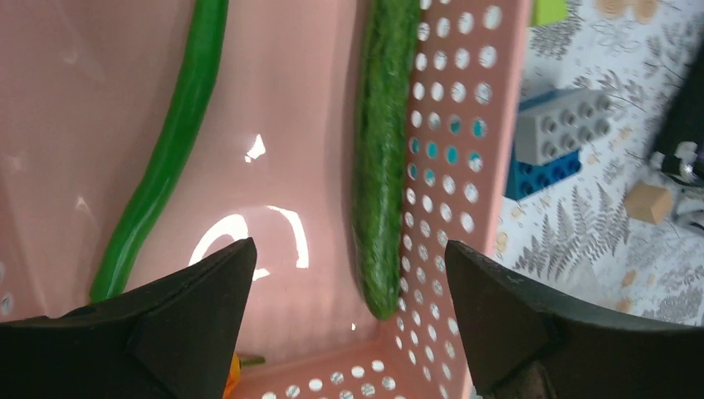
Input: For a viewer looking at a mirror reflection of this photo, which item sits on the left-hand side, the thick green pod near column 381, row 150 or the thin green pod near column 166, row 158?
Output: The thick green pod.
Input: If the thick green pod near column 381, row 150 and the thin green pod near column 166, row 158 are sorted by x with reverse=False, which ends up last, the thick green pod near column 381, row 150 or the thin green pod near column 166, row 158?
Output: The thick green pod.
